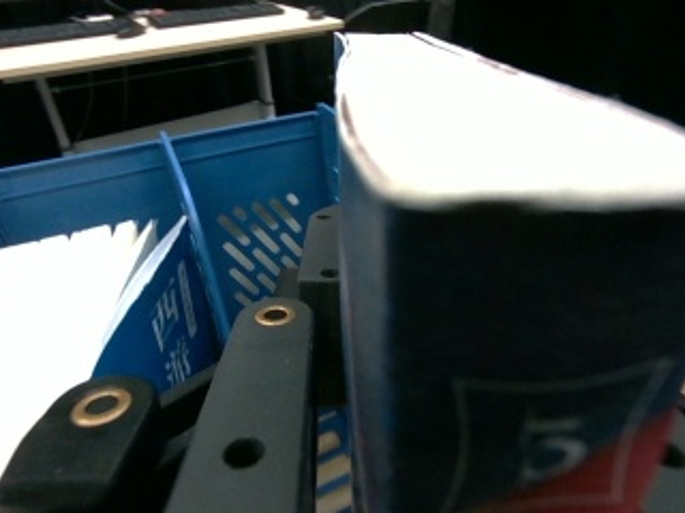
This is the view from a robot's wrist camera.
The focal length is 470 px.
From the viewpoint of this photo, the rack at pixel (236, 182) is ten inches away.
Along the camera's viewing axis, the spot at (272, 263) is twelve inches out.
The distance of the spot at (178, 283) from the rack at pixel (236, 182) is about three inches.
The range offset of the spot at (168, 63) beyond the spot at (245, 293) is fifty-nine inches.
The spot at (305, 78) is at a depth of seventy-eight inches.
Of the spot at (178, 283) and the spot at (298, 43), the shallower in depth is the spot at (178, 283).
